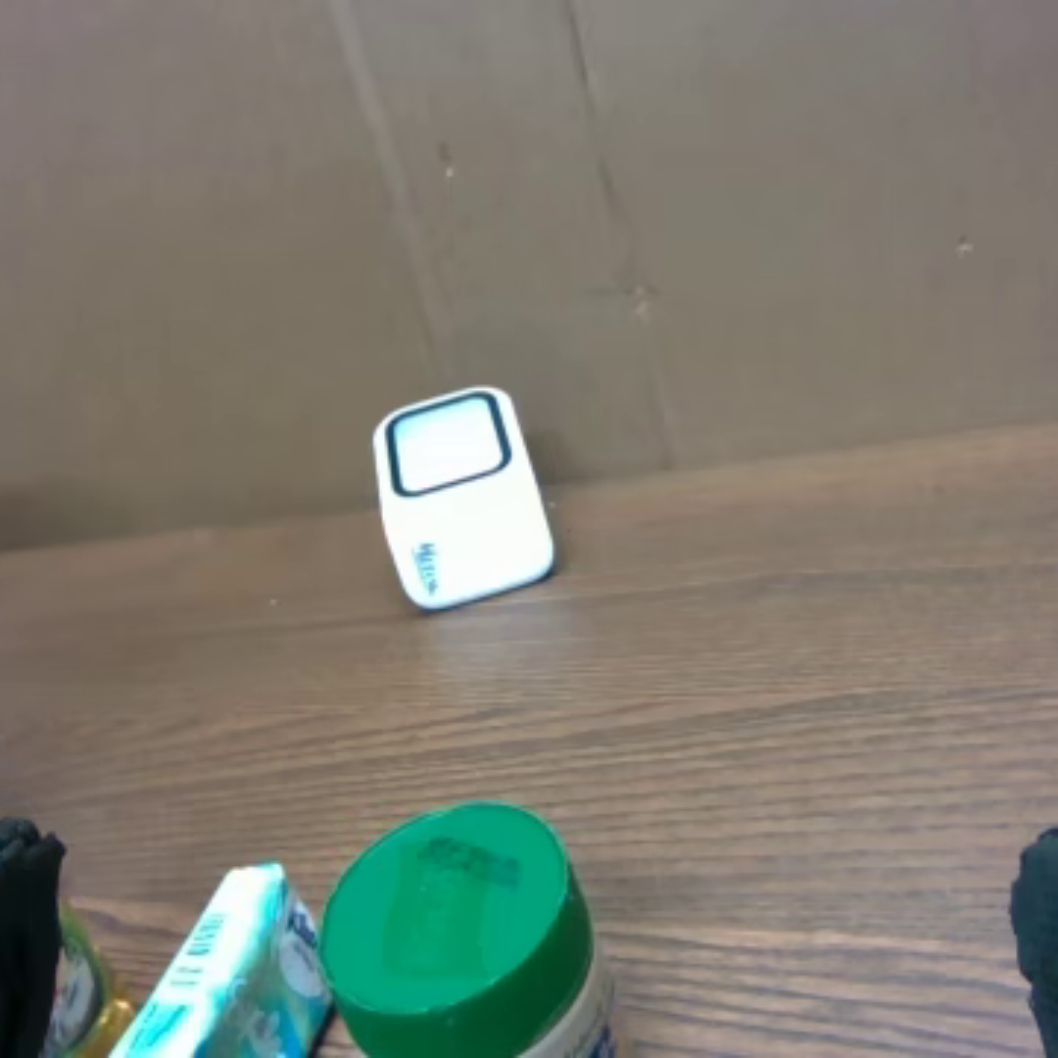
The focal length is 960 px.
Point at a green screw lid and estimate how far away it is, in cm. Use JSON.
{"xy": [456, 921], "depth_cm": 23.0}
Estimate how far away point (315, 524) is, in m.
0.74
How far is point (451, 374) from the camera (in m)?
0.67
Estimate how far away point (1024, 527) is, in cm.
47.9
